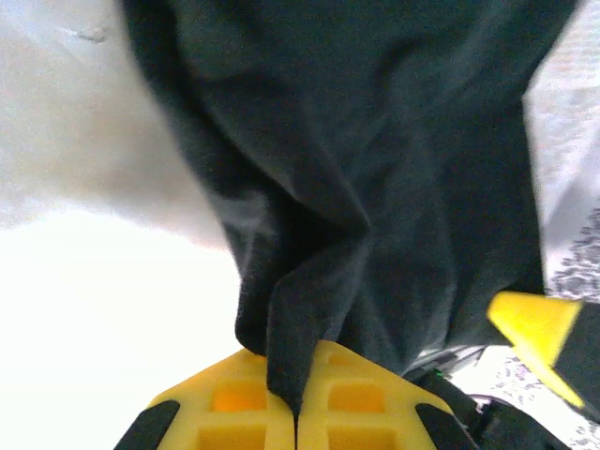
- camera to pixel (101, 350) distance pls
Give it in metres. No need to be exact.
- roughly 0.13 metres
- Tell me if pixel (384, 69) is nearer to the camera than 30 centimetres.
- yes
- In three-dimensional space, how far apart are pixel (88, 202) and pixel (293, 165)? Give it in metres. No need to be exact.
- roughly 0.07 metres
